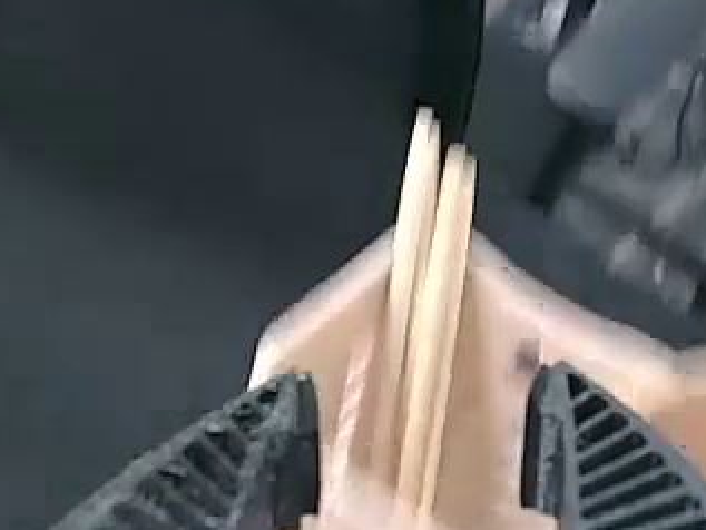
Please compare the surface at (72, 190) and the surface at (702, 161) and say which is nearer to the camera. The surface at (72, 190).
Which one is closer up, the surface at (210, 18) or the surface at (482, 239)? The surface at (482, 239).
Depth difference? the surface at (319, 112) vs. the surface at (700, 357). 74 millimeters.
